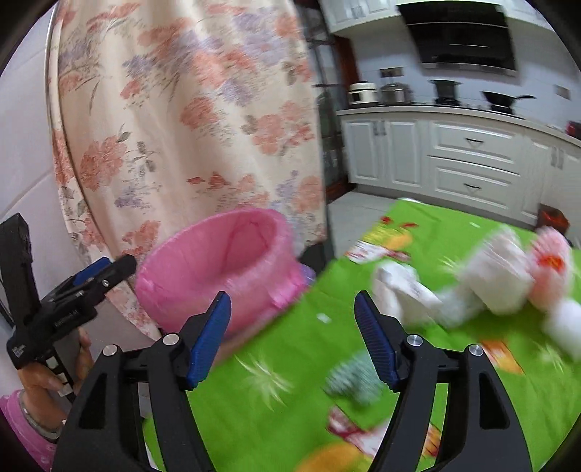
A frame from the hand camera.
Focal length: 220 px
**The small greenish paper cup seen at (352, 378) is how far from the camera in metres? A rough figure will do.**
Relative to the camera, the small greenish paper cup seen at (352, 378) sits at a depth of 0.16 meters.

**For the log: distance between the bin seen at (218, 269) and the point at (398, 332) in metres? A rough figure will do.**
The bin seen at (218, 269) and the point at (398, 332) are 0.41 meters apart.

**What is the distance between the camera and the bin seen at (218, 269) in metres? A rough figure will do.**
From the viewpoint of this photo, the bin seen at (218, 269) is 0.44 meters away.

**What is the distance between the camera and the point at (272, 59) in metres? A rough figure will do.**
Relative to the camera, the point at (272, 59) sits at a depth of 0.45 meters.

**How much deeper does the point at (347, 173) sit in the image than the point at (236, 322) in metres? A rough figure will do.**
The depth gap between the point at (236, 322) and the farther point at (347, 173) is 1.90 meters.

